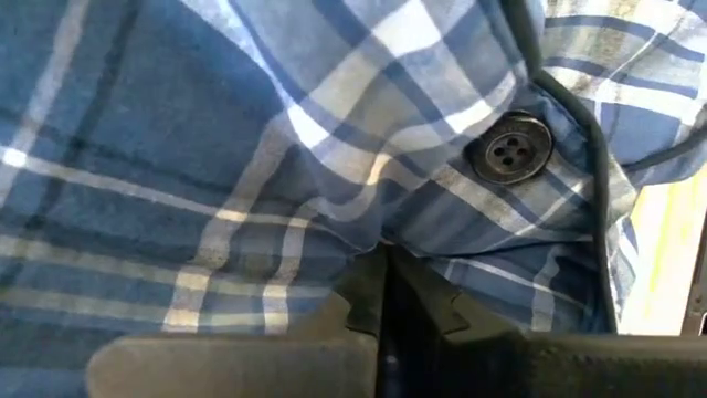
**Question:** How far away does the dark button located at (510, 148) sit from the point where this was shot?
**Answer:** 4 inches

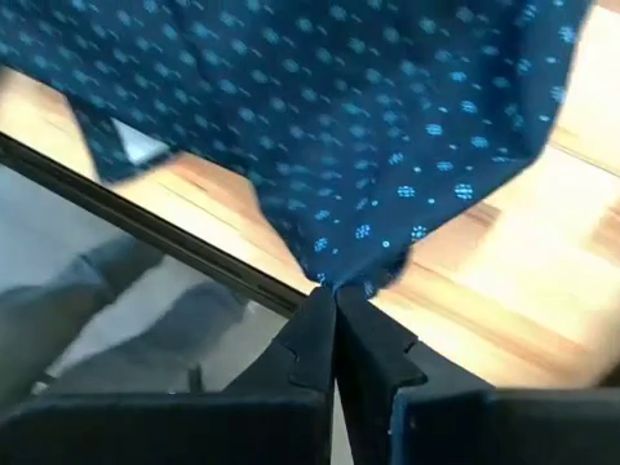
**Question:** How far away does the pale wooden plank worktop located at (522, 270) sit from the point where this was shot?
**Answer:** 8 inches

